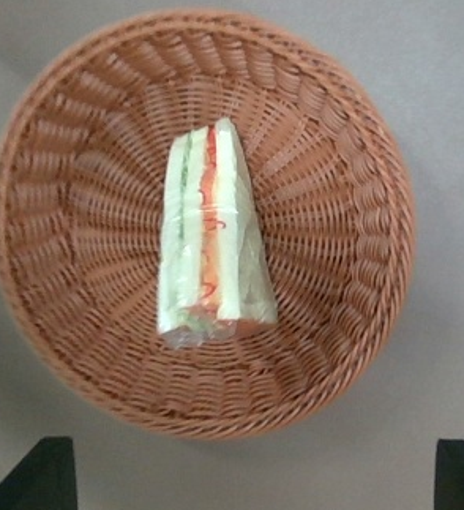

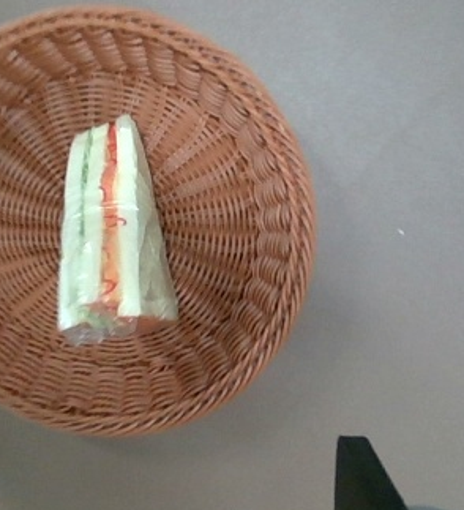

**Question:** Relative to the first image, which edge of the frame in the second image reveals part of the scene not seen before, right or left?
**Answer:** right

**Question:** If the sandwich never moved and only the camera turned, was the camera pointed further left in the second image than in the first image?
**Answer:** no

